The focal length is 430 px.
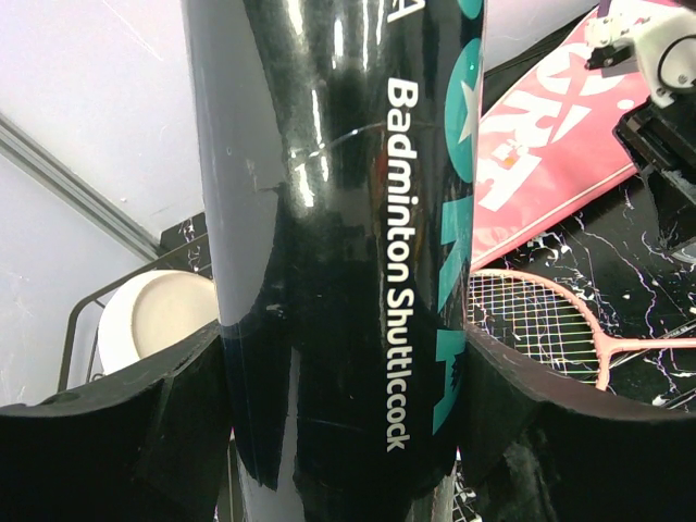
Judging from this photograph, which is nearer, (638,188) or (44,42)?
(638,188)

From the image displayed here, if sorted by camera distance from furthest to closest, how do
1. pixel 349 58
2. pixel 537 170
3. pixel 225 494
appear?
pixel 537 170, pixel 225 494, pixel 349 58

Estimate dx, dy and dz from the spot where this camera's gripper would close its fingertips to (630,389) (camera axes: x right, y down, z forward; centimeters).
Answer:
(22.8, 8.1, 18.8)

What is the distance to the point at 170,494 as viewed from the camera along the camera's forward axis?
8.1 centimetres

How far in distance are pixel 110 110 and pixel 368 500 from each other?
0.628 meters

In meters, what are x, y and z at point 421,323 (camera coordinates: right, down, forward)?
(0.015, 0.012, 0.090)

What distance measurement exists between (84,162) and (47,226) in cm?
11.6

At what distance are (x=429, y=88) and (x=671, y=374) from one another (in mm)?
371

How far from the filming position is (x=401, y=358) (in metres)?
0.090

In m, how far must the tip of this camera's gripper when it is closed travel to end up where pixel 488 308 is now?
0.309

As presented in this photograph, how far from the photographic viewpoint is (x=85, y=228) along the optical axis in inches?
24.40

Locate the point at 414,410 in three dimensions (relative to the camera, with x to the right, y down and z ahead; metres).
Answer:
(0.015, 0.033, 0.095)

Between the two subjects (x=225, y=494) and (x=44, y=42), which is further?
(x=44, y=42)

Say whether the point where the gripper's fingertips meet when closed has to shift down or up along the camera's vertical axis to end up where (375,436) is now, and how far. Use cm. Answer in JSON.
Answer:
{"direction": "down", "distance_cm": 1.9}

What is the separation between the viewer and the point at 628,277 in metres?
0.388

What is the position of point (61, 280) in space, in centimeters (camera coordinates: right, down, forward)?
(-37.3, 2.0, 54.3)

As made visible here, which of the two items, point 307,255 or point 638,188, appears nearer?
point 307,255

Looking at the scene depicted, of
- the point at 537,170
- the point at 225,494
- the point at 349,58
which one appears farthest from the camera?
the point at 537,170

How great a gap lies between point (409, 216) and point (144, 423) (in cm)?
5.9

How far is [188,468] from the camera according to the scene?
90 millimetres

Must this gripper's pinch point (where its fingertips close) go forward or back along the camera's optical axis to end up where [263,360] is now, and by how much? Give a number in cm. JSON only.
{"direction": "back", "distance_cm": 5.6}

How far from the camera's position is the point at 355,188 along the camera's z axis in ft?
0.257

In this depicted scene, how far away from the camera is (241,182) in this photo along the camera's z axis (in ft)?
0.273

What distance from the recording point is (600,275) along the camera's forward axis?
0.399 meters

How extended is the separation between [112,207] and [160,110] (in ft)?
0.638

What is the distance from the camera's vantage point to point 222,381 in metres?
0.111

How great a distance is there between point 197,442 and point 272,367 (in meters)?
0.025
